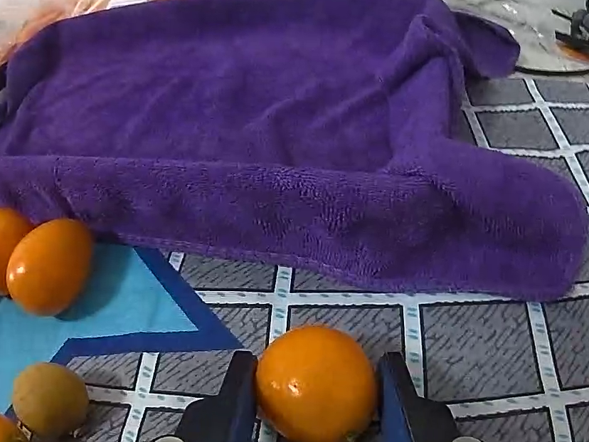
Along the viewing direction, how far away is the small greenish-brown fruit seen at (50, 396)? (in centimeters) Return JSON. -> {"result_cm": 10.9}
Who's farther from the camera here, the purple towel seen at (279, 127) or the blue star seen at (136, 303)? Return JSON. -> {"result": "purple towel"}
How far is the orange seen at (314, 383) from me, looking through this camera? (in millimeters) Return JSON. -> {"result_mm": 101}
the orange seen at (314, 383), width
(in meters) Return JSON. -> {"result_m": 0.029}
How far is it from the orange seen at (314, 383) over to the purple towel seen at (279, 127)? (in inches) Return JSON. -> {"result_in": 5.2}
